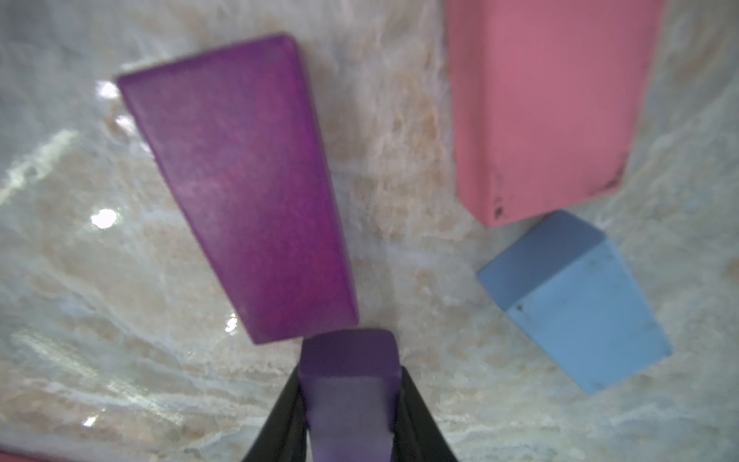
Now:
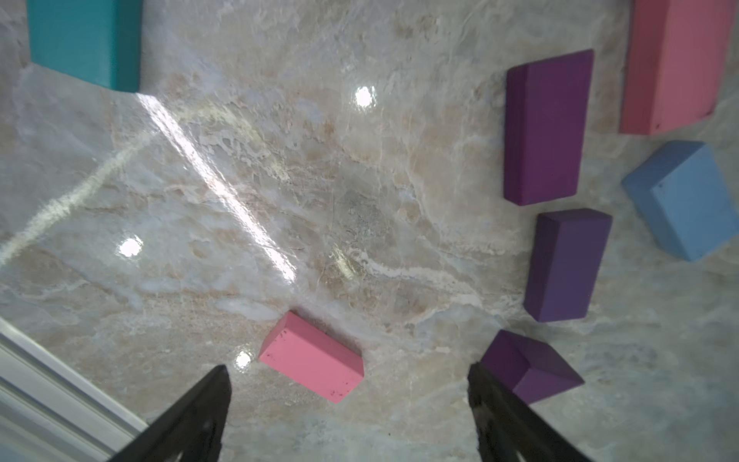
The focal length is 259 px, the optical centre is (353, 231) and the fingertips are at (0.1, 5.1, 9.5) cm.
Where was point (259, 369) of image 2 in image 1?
out of view
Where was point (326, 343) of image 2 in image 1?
out of view
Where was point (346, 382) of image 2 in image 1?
out of view
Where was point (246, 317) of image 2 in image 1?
out of view
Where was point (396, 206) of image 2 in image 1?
[68, 324]
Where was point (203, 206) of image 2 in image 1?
out of view
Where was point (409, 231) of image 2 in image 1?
[116, 354]
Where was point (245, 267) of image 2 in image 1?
out of view
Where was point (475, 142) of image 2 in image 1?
[164, 222]
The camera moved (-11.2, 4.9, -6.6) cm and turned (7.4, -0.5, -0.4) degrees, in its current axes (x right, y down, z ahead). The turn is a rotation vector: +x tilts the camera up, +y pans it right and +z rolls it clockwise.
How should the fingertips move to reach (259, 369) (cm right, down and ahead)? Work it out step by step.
In image 1: out of view, so can't triangulate
Depth by eye: about 17.6 cm
Right of the camera: about -6.3 cm
Down from the camera: about 8.8 cm
From the fingertips = (right, down, depth) - fingertips = (-6.3, 8.8, 17.6) - (0.1, 5.1, 9.5) = (-6.4, 3.7, 8.1) cm
If I closed now, would that point be between the fingertips? no
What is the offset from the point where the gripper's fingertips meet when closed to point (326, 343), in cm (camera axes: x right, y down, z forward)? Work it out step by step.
In image 1: out of view, so can't triangulate
Depth by eye: about 16.4 cm
Right of the camera: about -1.7 cm
Down from the camera: about 6.6 cm
From the fingertips = (right, down, depth) - fingertips = (-1.7, 6.6, 16.4) - (0.1, 5.1, 9.5) = (-1.8, 1.5, 6.9) cm
If I closed now, would that point be between the fingertips? no
